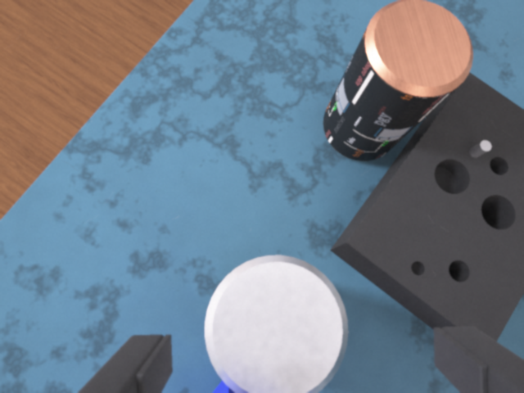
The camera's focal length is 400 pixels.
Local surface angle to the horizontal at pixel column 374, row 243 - 0 deg
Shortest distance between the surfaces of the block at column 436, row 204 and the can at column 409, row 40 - 0.009 m
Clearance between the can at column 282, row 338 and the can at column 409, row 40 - 0.111 m
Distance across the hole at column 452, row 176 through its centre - 0.027 m
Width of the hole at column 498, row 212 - 0.026 m
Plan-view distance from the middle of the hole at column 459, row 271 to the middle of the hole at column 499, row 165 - 0.087 m
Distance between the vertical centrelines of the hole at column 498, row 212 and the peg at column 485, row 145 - 0.047 m
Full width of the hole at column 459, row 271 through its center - 0.015 m
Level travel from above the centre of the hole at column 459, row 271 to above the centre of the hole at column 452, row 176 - 0.069 m
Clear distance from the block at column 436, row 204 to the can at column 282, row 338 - 0.038 m
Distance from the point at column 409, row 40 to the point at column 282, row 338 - 0.182 m
